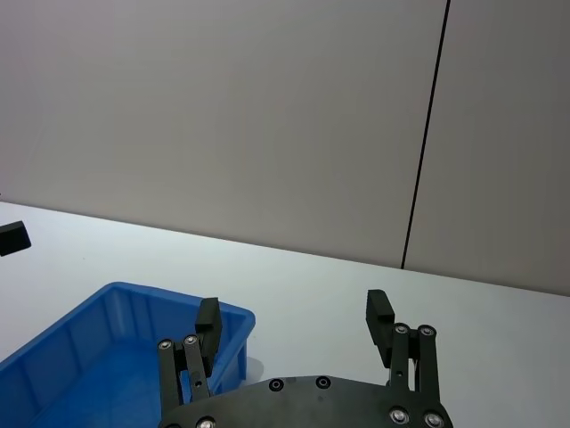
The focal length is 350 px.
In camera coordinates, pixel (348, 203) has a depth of 21.6 in.
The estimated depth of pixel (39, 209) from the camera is 28.4 in.
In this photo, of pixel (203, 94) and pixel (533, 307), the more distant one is pixel (203, 94).
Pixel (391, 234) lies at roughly 21.5 in from the camera.
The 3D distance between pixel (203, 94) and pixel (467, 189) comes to 16.6 in.
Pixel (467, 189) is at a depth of 19.2 in.
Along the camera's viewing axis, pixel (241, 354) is 13.4 in out.
